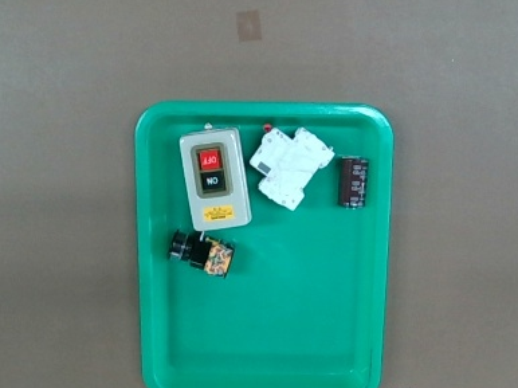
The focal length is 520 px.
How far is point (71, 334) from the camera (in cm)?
59.7
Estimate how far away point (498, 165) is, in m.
0.561
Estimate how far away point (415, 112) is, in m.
0.551
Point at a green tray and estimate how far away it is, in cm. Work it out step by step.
Location: (287, 332)
Endpoints: (138, 251), (386, 255)
Size in the image = sqrt((386 - 138)^2 + (255 - 251)^2) = 248 px
Real size: about 26.4 cm
Depth = focal length * real size / size in the image = 520 * 26.4 / 248 = 55.4 cm
